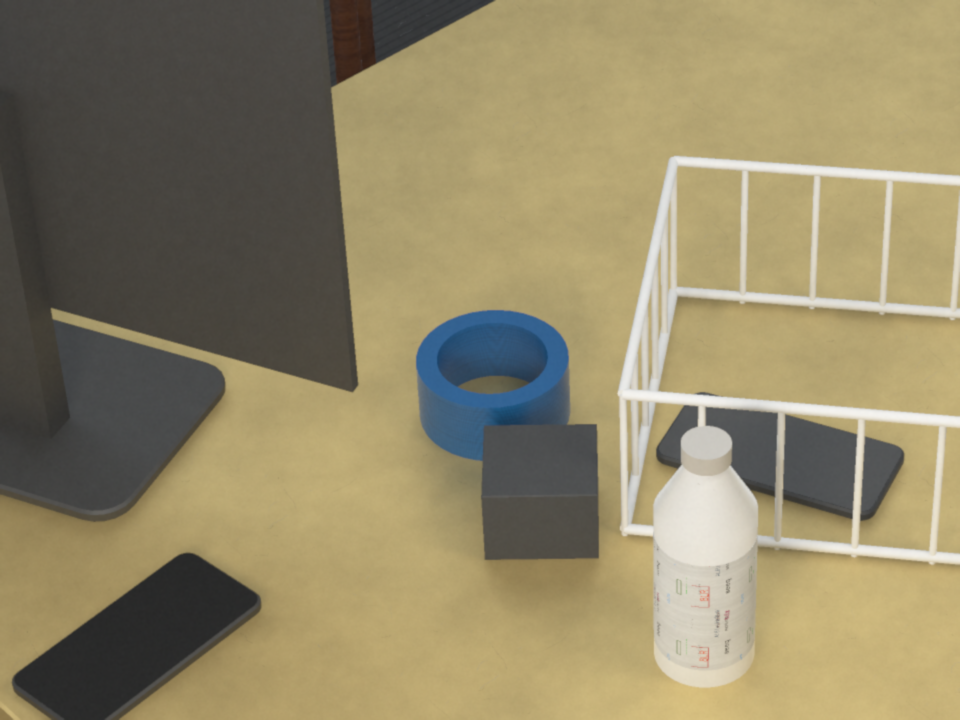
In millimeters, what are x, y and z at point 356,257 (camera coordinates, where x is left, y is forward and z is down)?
(92, 2114, -76)

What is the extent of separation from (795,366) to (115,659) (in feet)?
1.731

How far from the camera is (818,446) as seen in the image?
6.291ft

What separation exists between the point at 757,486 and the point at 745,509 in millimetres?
202

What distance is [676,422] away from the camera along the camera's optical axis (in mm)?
1943

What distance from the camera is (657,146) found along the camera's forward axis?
86.85 inches

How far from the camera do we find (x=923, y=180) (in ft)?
6.411

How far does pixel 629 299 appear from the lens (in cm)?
206.1

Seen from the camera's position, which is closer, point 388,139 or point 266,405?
point 266,405

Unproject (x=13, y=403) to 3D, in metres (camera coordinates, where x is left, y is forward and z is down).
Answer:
(0.319, 1.949, 0.030)

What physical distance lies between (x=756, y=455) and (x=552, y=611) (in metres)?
0.194

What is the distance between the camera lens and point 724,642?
1739 mm

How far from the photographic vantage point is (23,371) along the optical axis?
1.923 metres

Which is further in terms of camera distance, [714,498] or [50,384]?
[50,384]

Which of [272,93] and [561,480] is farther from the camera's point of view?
[561,480]

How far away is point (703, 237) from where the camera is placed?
2.114 m

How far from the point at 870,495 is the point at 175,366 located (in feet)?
1.633
